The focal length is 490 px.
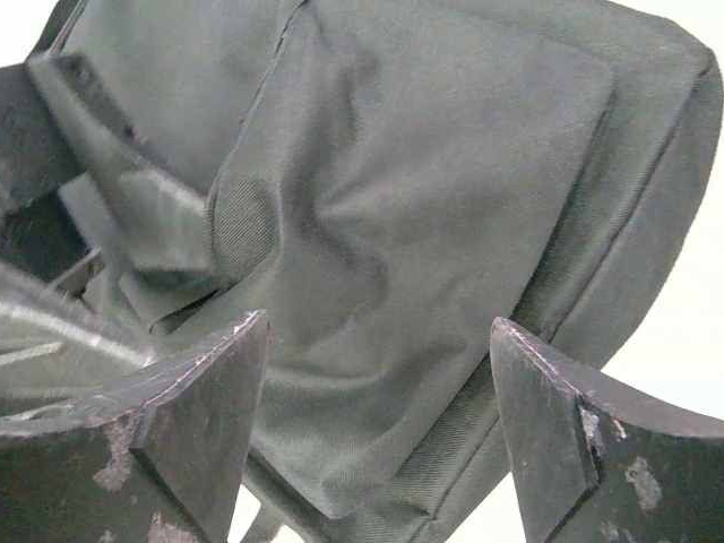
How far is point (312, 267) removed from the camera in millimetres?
215

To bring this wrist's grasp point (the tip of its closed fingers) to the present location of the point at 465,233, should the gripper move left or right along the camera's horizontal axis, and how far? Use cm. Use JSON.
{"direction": "right", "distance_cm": 3.9}

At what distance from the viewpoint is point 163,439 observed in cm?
8.3

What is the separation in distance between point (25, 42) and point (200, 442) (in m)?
0.75

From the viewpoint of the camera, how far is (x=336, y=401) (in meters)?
0.22

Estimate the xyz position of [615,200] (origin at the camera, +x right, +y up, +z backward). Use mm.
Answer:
(103, 29, -192)

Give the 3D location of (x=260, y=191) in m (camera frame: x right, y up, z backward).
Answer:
(-0.042, 0.034, -0.209)

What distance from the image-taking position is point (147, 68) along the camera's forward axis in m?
0.34

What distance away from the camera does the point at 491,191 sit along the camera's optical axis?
19.8 cm

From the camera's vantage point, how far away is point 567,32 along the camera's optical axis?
0.658 ft

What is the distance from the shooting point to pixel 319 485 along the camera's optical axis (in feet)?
0.69

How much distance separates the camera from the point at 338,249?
0.21 m

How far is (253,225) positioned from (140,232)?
0.07m

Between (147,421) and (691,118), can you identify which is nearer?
(147,421)

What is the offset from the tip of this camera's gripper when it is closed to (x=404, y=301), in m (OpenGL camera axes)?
(0.014, 0.004, -0.062)

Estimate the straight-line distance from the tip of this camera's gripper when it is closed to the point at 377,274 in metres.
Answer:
0.07

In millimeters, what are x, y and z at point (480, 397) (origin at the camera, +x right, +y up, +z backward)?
(51, -54, -208)

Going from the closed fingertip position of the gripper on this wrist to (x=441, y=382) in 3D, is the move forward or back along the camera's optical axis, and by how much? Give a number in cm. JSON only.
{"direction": "forward", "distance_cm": 5.5}

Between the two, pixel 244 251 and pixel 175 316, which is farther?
pixel 175 316

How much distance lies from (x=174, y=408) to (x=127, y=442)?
16 millimetres

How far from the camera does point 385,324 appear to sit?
0.702ft

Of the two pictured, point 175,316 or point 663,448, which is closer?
point 663,448

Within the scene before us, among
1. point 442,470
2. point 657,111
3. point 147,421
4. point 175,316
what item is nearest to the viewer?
point 147,421

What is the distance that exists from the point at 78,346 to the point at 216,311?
0.10m

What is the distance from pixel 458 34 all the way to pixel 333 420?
0.18m

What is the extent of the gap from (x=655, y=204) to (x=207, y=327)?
21.9cm

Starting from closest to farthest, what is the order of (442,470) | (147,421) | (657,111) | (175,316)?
(147,421) → (657,111) → (442,470) → (175,316)
